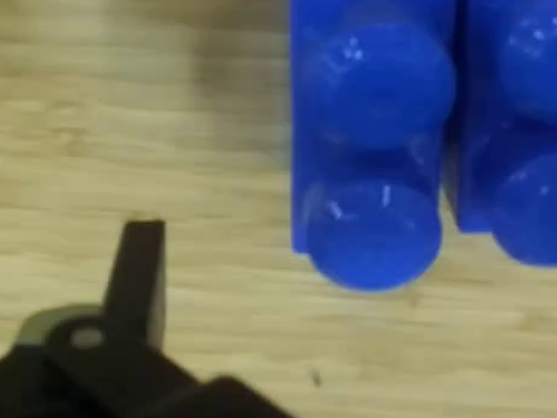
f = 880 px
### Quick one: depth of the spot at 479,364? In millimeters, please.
~267 mm.

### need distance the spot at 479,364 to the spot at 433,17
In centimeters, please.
~13.6 cm.

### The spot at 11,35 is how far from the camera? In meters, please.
~0.208 m.

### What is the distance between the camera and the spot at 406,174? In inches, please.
~6.5 in.

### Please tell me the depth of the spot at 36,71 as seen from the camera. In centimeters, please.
~21.3 cm.

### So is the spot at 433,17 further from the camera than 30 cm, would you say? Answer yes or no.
No.

